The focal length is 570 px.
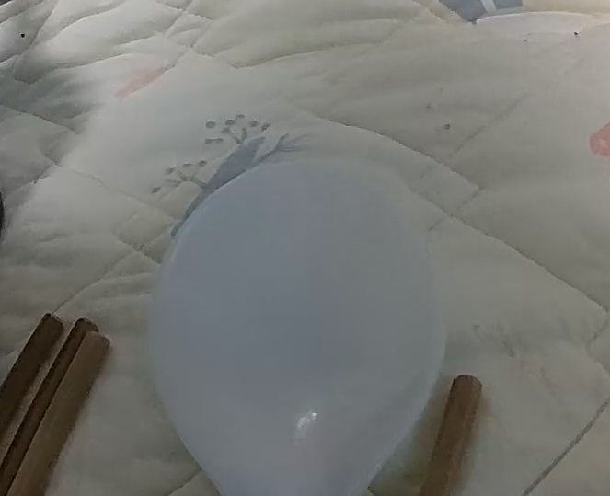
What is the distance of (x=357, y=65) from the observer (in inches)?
8.44

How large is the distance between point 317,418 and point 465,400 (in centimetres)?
3.6

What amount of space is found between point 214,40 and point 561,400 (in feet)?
0.65

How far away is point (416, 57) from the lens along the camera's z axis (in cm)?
21.2

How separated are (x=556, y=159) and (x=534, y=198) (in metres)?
0.02

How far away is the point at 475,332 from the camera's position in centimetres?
14.0

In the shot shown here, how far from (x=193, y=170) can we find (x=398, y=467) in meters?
0.12

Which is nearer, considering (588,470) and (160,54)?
(588,470)

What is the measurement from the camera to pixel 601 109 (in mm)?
183

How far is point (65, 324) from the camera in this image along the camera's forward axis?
16.3cm

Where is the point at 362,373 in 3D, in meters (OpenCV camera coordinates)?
(0.013, 0.029, 0.129)

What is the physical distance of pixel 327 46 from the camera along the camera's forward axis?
22.5 cm

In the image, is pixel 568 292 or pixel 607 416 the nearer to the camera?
pixel 607 416

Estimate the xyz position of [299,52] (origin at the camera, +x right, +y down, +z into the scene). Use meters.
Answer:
(-0.002, -0.082, 0.226)

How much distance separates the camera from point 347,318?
0.448ft

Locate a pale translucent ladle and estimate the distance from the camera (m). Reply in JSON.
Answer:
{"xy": [299, 308], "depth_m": 0.138}

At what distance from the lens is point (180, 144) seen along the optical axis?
8.05 inches

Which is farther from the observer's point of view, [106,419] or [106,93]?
[106,93]
